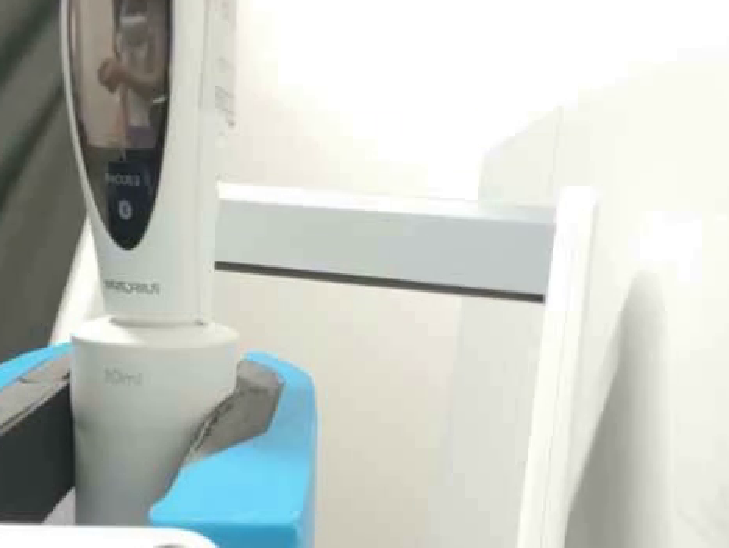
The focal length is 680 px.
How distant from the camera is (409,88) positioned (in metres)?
1.249

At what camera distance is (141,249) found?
103 mm

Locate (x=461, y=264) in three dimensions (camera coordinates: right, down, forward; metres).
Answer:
(0.051, -0.005, 0.354)

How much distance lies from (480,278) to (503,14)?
979mm

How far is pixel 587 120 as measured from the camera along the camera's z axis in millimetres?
445

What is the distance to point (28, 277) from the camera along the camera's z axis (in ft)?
3.147

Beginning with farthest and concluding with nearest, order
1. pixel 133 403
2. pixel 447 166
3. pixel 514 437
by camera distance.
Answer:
pixel 447 166 > pixel 514 437 > pixel 133 403

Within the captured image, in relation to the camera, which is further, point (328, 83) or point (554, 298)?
point (328, 83)

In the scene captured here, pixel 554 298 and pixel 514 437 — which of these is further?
pixel 514 437

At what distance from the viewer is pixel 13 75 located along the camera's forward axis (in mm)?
926

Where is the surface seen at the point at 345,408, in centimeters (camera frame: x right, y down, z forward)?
(-3.4, 24.4, 121.7)

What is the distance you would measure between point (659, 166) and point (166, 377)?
0.327m

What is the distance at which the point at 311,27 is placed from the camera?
132.7 centimetres

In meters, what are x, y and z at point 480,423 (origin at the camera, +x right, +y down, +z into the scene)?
(0.092, 0.120, 0.536)

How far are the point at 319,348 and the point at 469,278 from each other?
91.7cm

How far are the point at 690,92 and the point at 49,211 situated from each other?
86.8 centimetres

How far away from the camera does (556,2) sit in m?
1.175

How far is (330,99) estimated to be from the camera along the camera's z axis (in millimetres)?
1304

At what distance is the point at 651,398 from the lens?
1.101 ft

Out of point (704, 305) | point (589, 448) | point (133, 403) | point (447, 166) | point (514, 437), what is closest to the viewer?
point (133, 403)

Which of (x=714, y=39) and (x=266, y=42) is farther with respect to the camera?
(x=266, y=42)

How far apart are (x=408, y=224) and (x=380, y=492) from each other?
91.3 cm

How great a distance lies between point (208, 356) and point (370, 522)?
1158mm
